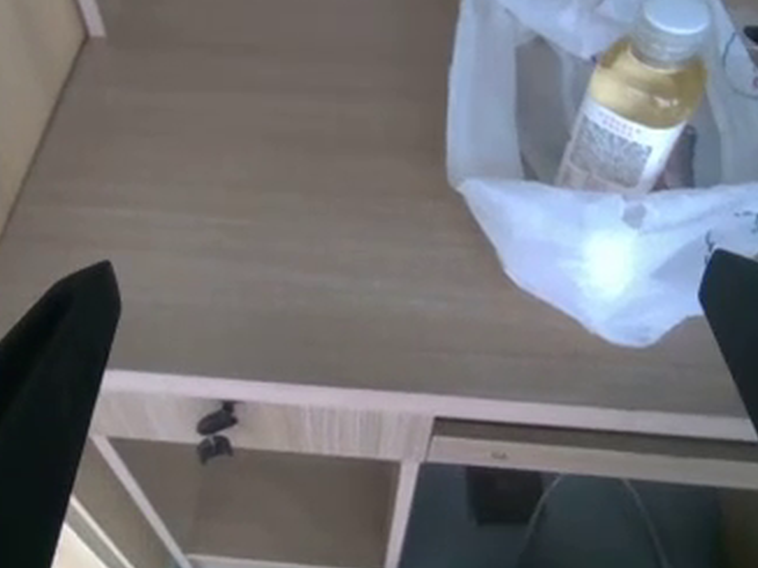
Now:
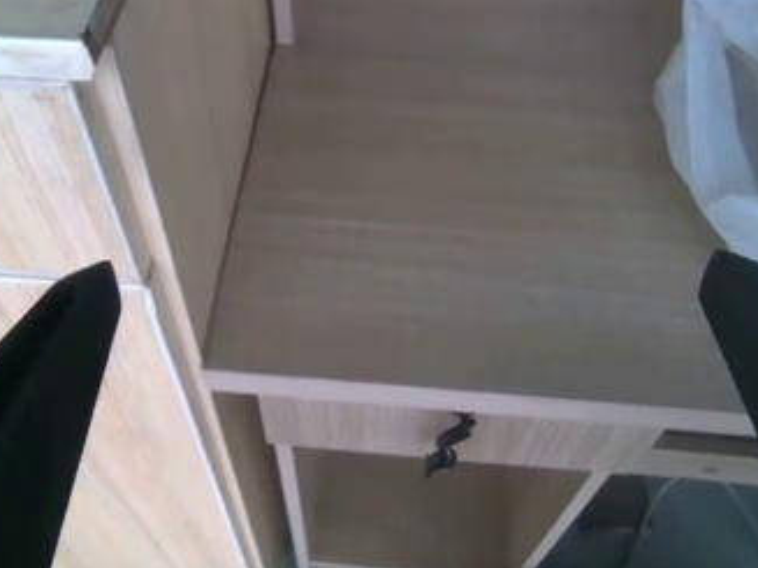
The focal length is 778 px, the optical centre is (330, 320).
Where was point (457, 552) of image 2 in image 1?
[337, 544]
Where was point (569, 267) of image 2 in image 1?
[338, 254]
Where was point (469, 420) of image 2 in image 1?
[228, 407]
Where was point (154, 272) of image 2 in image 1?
out of view
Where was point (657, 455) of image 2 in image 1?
[441, 442]
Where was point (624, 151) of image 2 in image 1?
[417, 139]
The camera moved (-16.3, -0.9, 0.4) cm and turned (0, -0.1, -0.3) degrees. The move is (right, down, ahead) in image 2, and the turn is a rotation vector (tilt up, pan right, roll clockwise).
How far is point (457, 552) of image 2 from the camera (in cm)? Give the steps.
Same point in image 1: (337, 544)
Lens distortion: small
With the camera's turn undone = (337, 544) rotated by (0, 0.1, 0.3) degrees = (337, 544)
Shift in x = 337 − 457 = -120 px
Pixels from centre = 337 − 330 = 7 px
Depth = (focal length × move right − pixels from centre × move ahead) ÷ shift = (778 × (-16.3) − 7 × 0.4) ÷ (-120) = (-12681.4 − 2.8) ÷ (-120) = -12684.2 ÷ (-120) = 105.7 cm
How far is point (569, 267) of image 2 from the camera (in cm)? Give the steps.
Same point in image 1: (338, 254)
Lens distortion: small
With the camera's turn undone = (338, 254) rotated by (0, 0.1, 0.3) degrees = (340, 254)
Shift in x = 340 − 569 = -229 px
Pixels from centre = 340 − 330 = 10 px
Depth = (focal length × move right − pixels from centre × move ahead) ÷ shift = (778 × (-16.3) − 10 × 0.4) ÷ (-229) = (-12681.4 − 4) ÷ (-229) = -12685.4 ÷ (-229) = 55.4 cm
